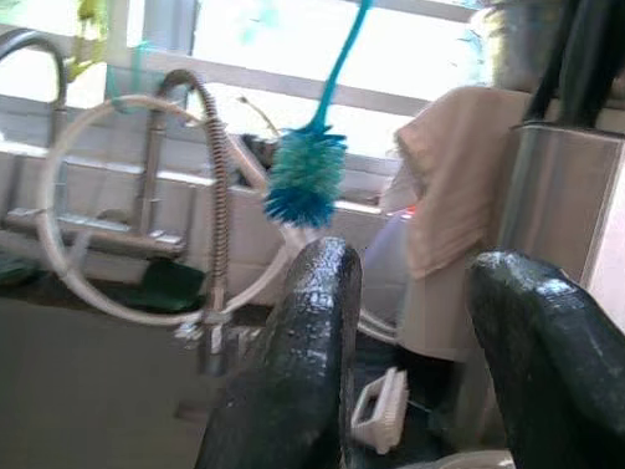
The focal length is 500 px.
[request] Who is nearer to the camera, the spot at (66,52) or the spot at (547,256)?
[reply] The spot at (547,256)
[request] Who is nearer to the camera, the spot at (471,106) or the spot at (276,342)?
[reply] The spot at (276,342)
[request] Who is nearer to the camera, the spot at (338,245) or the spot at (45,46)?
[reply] The spot at (338,245)
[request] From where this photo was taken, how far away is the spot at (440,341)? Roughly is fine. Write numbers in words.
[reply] Sixteen inches
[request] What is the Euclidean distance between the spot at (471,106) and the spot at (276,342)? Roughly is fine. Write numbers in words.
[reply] Fifteen inches
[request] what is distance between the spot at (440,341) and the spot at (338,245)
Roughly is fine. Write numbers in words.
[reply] Fourteen inches
